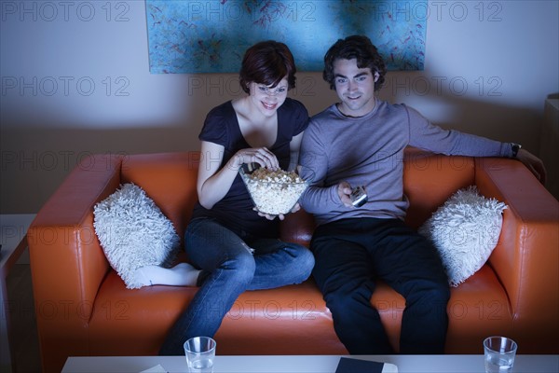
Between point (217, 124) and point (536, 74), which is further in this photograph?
point (536, 74)

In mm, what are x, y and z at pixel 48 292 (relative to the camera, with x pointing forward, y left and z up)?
(2123, 695, -319)

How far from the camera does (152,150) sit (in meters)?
3.14

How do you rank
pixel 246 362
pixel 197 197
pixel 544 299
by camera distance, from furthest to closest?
pixel 197 197 > pixel 544 299 > pixel 246 362

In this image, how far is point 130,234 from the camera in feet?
7.36

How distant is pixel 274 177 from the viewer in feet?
6.84

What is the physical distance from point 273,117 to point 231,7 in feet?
2.43

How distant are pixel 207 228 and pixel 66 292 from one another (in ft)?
1.55

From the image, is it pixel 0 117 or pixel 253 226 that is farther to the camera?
pixel 0 117

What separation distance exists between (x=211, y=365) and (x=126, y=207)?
2.65ft

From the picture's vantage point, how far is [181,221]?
254cm

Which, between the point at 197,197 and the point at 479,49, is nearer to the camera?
the point at 197,197

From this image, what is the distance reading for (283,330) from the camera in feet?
7.11

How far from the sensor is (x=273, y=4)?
114 inches

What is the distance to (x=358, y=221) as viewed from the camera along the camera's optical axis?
7.78 ft

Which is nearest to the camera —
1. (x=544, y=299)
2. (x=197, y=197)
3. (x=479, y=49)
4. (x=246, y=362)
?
(x=246, y=362)

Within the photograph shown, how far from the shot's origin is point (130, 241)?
2242 mm

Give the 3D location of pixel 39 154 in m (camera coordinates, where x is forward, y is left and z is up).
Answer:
(3.14, 1.07, 0.14)

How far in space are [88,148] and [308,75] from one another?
1031 mm

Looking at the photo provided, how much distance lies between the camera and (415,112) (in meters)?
2.48

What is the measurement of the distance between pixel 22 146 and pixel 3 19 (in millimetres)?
555

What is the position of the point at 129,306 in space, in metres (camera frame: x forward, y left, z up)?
(2.16, 0.46, -0.37)

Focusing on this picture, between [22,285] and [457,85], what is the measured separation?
206 centimetres
